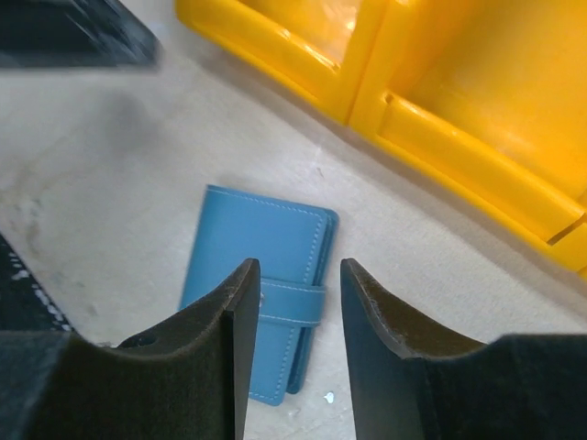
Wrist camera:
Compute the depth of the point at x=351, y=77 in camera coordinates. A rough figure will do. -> Roughly 17 cm.
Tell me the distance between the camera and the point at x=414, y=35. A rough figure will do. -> Roughly 16 cm.
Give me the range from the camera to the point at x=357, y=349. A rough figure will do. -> Roughly 10 cm.
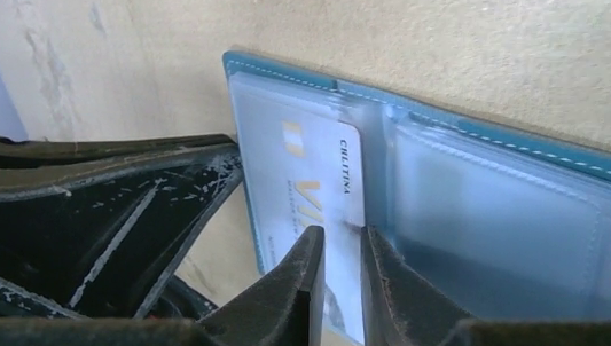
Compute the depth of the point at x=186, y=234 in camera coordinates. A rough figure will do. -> Roughly 19 cm.
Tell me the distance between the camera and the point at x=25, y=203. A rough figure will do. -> Roughly 16 cm.
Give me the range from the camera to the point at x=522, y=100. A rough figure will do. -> Roughly 10 cm.
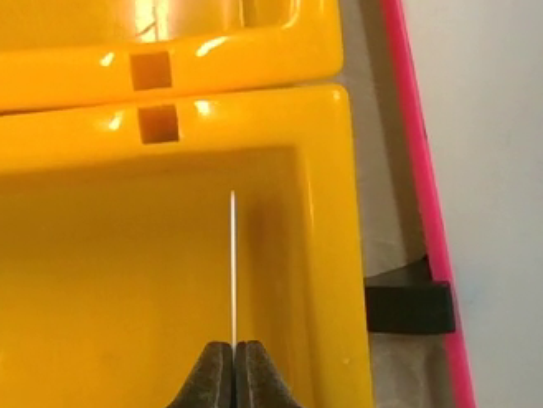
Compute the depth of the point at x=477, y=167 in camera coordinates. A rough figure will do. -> Roughly 18 cm.
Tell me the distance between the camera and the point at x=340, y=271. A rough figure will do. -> Roughly 13 cm.
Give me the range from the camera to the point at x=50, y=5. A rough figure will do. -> Roughly 20 cm.
